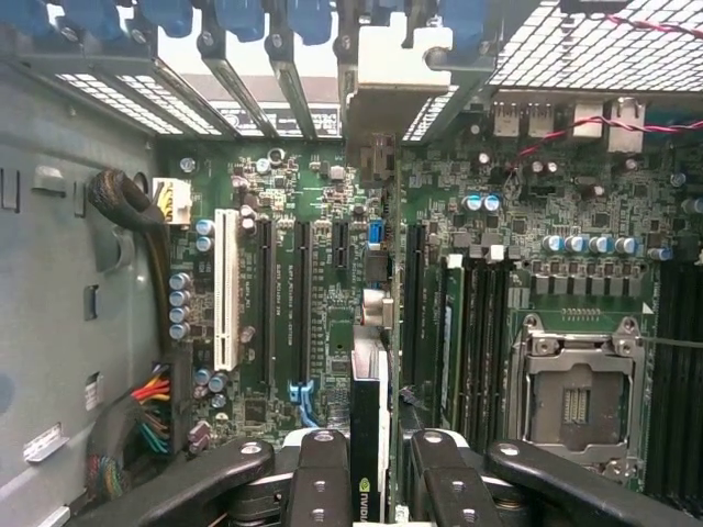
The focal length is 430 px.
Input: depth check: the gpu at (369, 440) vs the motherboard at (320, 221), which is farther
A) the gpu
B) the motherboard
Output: B
